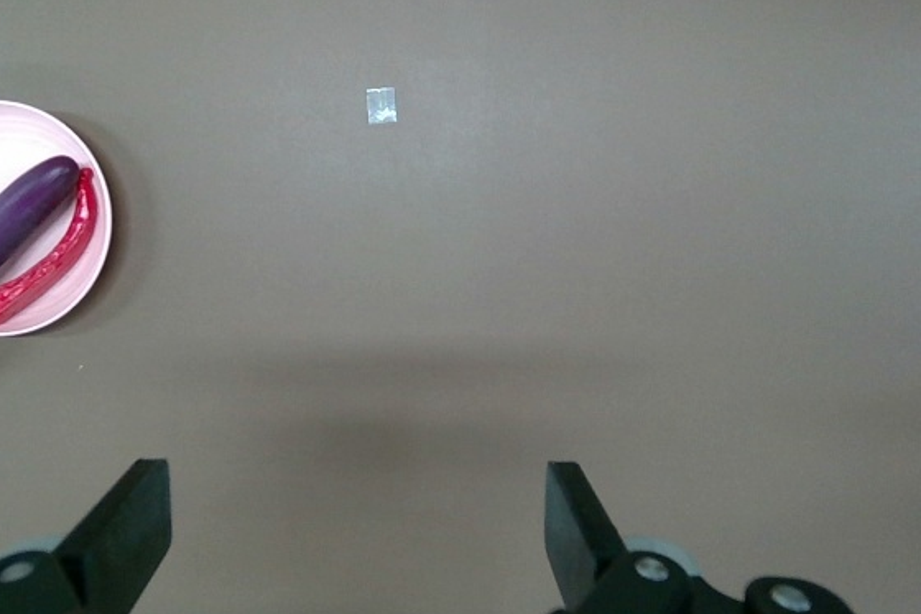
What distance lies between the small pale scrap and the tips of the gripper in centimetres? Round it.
41
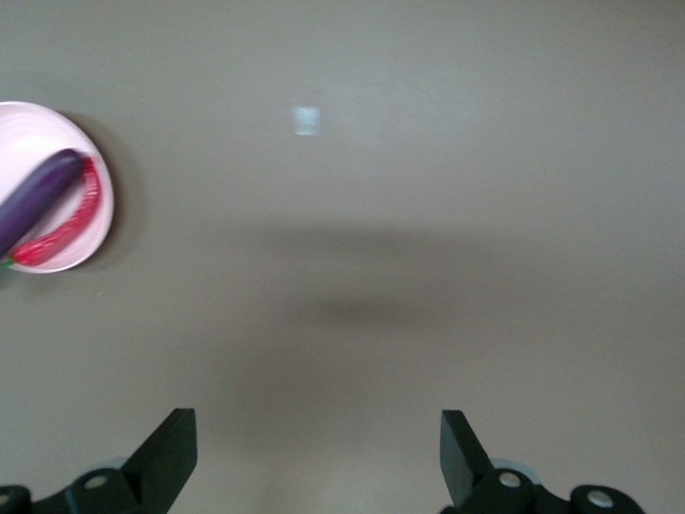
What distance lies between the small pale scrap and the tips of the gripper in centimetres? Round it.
38
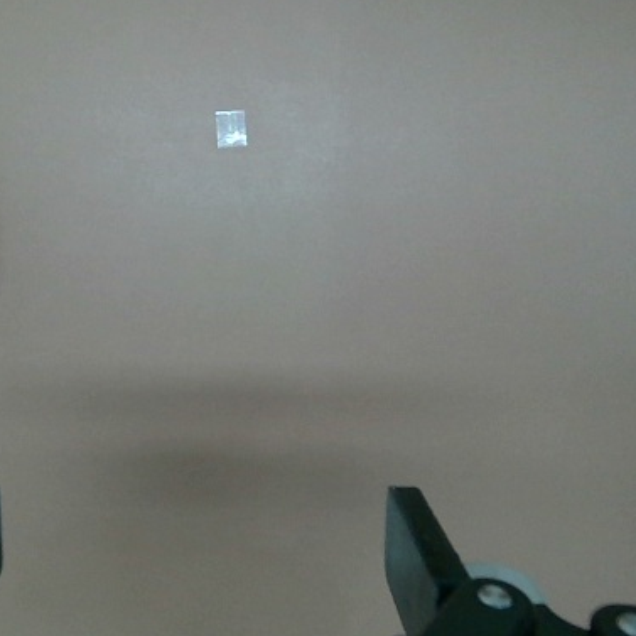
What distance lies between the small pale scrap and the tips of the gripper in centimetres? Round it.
41
